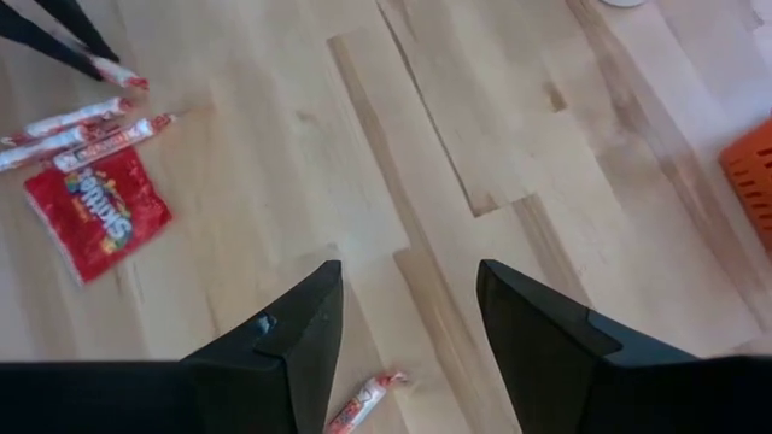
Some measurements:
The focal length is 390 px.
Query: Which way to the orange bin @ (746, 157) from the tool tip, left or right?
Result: right
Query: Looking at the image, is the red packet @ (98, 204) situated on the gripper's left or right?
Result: left
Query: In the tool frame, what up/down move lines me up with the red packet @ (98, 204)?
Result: 2.7 cm down
